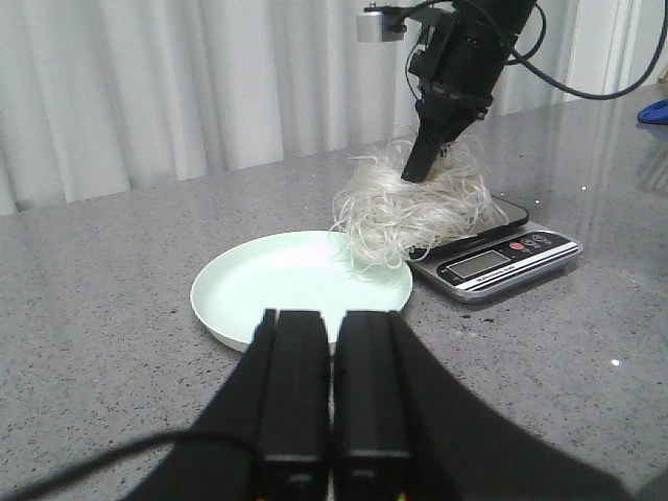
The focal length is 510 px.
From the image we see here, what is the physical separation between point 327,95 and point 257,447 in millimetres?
794

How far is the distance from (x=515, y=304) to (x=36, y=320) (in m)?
0.394

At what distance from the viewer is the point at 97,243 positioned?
0.563 metres

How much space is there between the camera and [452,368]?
34.8 cm

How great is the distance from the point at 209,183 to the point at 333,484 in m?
0.687

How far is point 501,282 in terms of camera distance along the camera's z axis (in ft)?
1.347

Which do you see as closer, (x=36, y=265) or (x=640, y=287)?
(x=640, y=287)

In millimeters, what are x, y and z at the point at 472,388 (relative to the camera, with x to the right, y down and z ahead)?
(88, 104, 331)

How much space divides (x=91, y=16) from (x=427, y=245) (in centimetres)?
50.4

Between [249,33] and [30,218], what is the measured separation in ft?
1.241

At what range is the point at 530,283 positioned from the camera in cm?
44.4

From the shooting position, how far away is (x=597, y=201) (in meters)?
0.606

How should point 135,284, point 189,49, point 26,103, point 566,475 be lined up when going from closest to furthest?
point 566,475, point 135,284, point 26,103, point 189,49

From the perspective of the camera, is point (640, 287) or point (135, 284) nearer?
point (640, 287)

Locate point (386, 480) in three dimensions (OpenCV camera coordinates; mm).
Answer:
(8, 38, 77)

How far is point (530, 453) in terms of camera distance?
67mm

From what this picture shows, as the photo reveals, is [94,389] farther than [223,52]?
No

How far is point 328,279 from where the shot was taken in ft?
1.511

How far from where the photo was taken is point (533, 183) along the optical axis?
2.211ft

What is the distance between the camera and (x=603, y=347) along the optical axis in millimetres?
363

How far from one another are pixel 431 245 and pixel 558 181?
1.072 feet

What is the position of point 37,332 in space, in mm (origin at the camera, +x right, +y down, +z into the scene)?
(-238, 84, 413)

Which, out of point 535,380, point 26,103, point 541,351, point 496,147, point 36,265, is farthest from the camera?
point 496,147
